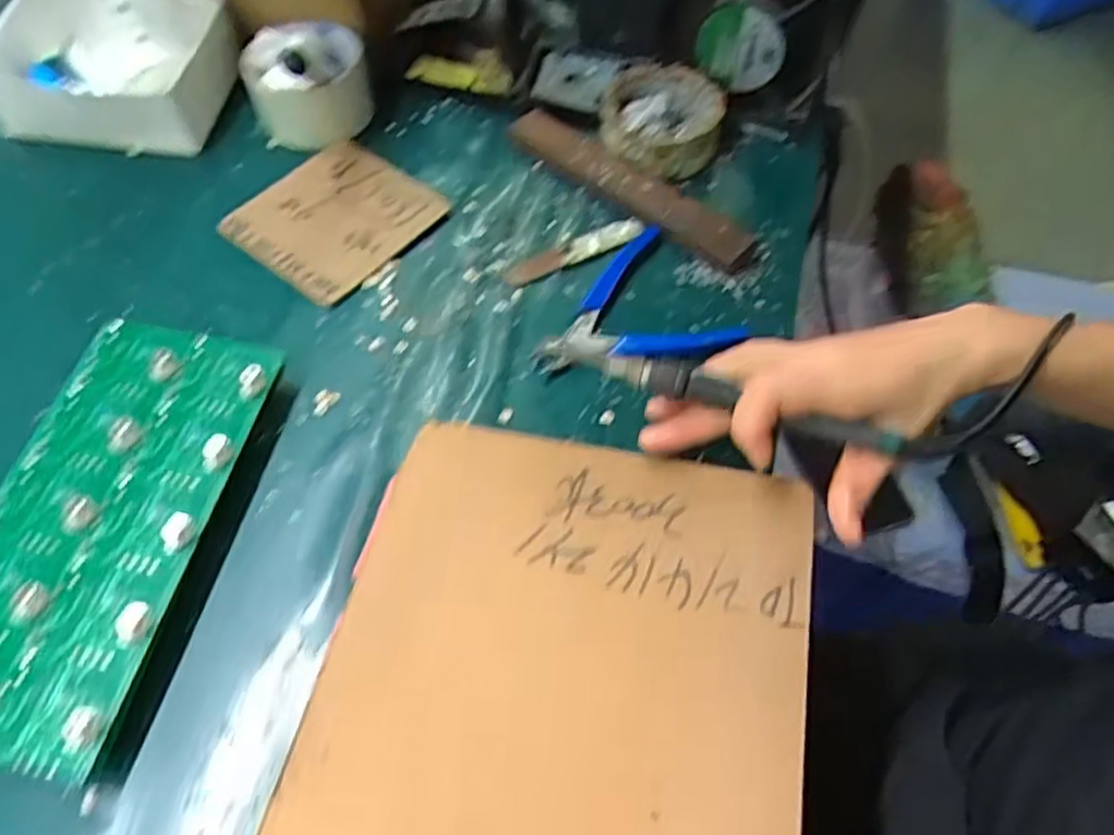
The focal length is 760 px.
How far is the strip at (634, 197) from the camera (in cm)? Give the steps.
Edge pixels: (518, 118), (751, 259)
True span ≈ 18.4 cm
Apparent span = √((751 - 518)² + (259 - 118)²) = 272 px
Distance = focal length · true span / apparent span = 760 · 18.4 / 272 = 51.4 cm
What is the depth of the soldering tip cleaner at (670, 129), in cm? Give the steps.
Edge pixels: (598, 113), (725, 113)
True span ≈ 8.8 cm
Apparent span = 725 - 598 = 127 px
Distance = focal length · true span / apparent span = 760 · 8.8 / 127 = 52.7 cm
